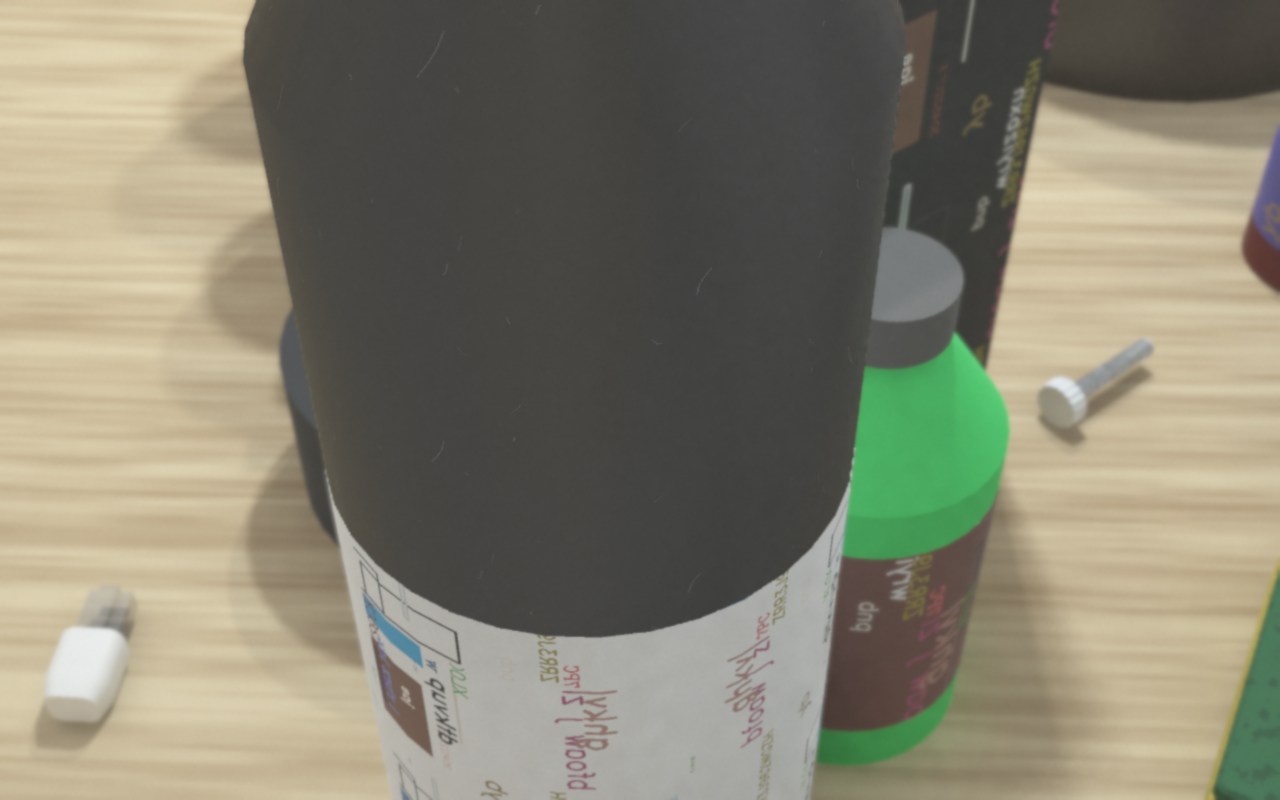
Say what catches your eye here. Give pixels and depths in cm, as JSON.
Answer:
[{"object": "bolt", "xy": [1072, 396], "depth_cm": 48.0}]

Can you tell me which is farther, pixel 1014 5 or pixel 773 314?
pixel 1014 5

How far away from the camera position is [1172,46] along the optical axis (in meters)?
0.593

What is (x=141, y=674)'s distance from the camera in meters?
0.426

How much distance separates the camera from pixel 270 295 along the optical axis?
534 millimetres

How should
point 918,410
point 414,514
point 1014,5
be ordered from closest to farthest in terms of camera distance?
point 414,514 < point 918,410 < point 1014,5

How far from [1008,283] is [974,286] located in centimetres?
9.0

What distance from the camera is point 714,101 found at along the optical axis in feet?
0.612

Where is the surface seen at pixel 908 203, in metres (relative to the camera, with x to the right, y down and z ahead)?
(0.067, -0.049, 0.406)

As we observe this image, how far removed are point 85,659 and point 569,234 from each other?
0.274 m

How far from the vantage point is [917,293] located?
329 mm

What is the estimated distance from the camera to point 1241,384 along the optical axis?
50.2 cm

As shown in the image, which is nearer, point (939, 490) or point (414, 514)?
point (414, 514)

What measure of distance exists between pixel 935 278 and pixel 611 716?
12.5 cm

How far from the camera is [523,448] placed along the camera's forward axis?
0.702 feet

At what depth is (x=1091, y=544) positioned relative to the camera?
0.457 m

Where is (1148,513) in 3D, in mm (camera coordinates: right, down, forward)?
(145, 32, 465)

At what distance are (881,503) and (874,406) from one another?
0.068 ft
